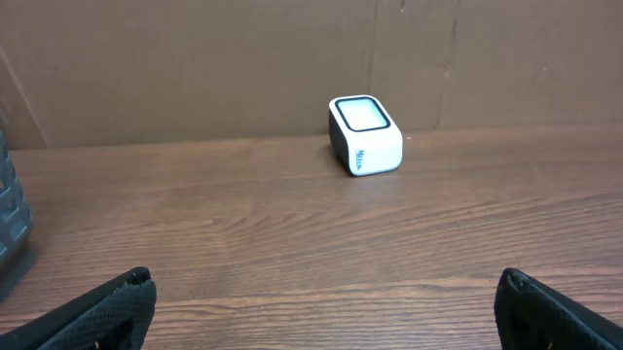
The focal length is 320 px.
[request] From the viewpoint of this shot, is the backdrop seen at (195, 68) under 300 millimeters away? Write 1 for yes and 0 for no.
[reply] 0
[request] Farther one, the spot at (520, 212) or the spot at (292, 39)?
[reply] The farther one is the spot at (292, 39).
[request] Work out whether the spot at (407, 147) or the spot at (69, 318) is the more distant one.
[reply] The more distant is the spot at (407, 147).
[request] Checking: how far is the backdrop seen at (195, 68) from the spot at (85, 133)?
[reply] Estimated: 259 millimeters.
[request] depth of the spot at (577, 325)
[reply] About 64 millimeters from the camera.
